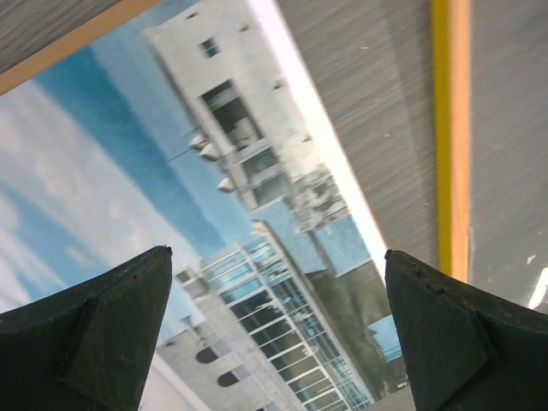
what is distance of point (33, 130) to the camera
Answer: The estimated depth of point (33, 130) from the camera is 23.3 cm.
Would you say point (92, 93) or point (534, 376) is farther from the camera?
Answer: Of the two, point (92, 93) and point (534, 376), the farther is point (92, 93).
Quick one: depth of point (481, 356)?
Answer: The distance between the camera and point (481, 356) comes out to 7.6 cm.
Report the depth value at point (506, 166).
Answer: The depth of point (506, 166) is 29.4 cm.
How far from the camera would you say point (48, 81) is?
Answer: From the look of it, point (48, 81) is 22.4 cm from the camera.
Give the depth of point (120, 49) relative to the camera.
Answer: From the lens, point (120, 49) is about 22.2 cm away.
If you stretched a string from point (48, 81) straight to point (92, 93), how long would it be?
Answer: The segment joining point (48, 81) and point (92, 93) has a length of 2.5 cm.
